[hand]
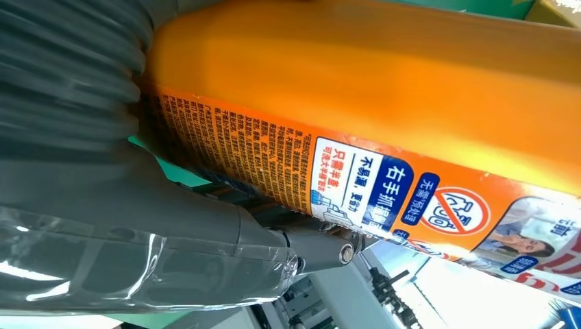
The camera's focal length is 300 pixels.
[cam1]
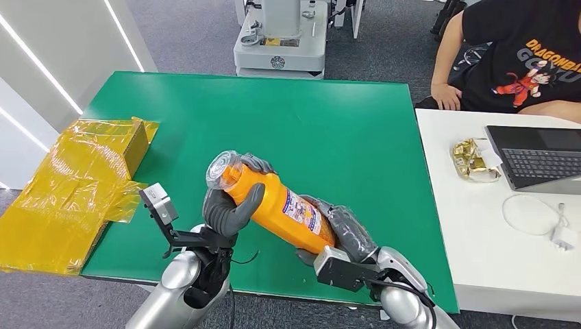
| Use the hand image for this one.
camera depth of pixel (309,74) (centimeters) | 7.6 |
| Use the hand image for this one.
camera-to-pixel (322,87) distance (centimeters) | 7.6 |
